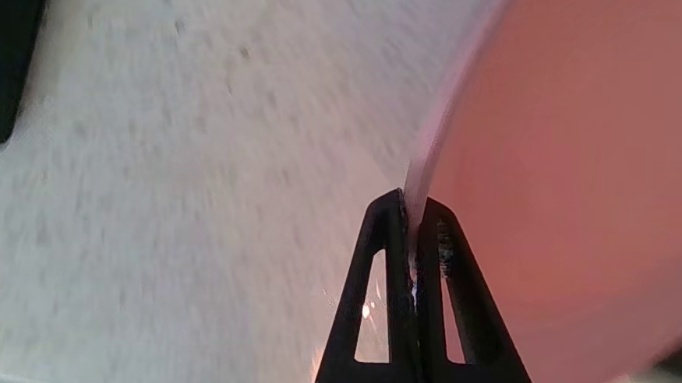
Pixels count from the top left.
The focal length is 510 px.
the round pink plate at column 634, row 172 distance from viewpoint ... 18.0 cm
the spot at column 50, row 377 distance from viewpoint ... 20.5 cm
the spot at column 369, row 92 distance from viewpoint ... 17.9 cm
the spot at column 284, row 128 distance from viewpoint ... 18.0 cm
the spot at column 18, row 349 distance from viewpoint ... 19.7 cm
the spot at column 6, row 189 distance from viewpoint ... 17.4 cm
